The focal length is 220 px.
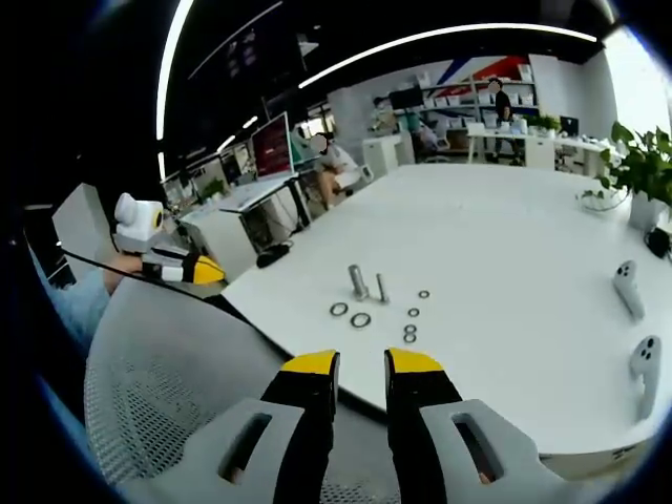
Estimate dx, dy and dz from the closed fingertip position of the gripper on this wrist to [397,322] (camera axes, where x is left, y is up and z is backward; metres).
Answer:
(-0.059, -0.055, -0.205)

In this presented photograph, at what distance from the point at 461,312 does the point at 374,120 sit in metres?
5.658

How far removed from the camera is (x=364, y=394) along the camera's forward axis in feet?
0.800

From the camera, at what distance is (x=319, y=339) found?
0.344 meters

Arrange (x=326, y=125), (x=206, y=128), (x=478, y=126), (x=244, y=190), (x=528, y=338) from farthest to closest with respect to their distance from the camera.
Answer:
(x=326, y=125)
(x=206, y=128)
(x=478, y=126)
(x=244, y=190)
(x=528, y=338)

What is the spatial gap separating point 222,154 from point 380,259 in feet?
19.446

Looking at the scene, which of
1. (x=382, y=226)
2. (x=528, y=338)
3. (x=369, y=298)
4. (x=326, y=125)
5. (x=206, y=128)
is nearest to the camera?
(x=528, y=338)

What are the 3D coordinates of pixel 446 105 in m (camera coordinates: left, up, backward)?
(-2.311, 3.609, -4.229)

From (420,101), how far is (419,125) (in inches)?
19.74

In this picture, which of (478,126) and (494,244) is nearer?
(494,244)

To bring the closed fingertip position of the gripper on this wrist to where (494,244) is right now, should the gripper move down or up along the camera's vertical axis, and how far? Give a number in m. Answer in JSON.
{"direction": "up", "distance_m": 0.074}

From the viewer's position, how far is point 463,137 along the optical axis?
438.6cm

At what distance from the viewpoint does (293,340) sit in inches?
13.94

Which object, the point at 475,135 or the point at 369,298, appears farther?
the point at 475,135

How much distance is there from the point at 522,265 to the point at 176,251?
0.610 m

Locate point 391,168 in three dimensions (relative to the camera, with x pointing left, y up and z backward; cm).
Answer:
(-66.8, 145.6, -363.3)

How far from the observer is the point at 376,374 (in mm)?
266

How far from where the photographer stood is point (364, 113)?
5.206 metres

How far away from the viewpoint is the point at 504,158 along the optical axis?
378.6 cm

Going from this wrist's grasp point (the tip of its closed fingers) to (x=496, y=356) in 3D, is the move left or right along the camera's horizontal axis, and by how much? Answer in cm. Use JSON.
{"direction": "right", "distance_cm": 17.9}

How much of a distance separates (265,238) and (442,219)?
2196mm

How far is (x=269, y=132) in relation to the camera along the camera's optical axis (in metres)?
0.792

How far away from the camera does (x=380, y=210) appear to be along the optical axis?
735 mm

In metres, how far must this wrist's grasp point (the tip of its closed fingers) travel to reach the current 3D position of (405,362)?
0.039

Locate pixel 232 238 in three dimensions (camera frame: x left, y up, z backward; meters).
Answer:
(1.278, 0.144, -2.121)

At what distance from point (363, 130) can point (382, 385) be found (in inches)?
243.63

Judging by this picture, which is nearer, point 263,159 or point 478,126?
point 263,159
